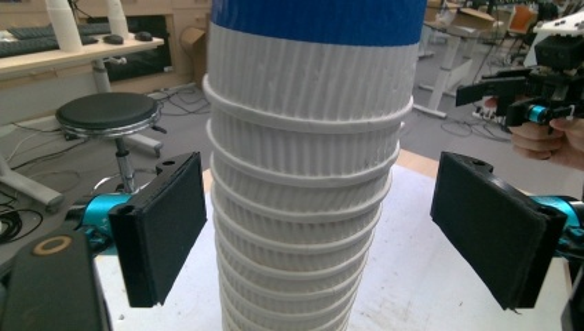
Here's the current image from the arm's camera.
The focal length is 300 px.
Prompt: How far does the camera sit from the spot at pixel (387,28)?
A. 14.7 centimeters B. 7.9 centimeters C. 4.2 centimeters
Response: B

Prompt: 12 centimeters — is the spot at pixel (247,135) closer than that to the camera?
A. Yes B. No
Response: A

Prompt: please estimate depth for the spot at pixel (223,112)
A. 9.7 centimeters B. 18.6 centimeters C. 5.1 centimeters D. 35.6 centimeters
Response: A

